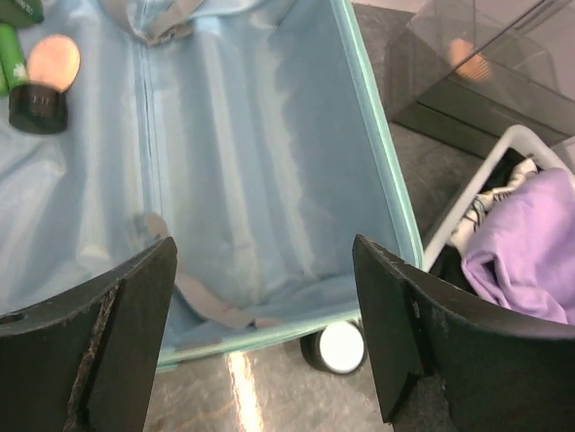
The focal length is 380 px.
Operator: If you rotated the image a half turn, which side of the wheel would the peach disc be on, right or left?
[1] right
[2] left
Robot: 1
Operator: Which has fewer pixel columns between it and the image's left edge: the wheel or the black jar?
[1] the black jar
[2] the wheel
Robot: 1
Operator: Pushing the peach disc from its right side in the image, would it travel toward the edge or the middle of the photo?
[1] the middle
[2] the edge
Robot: 2
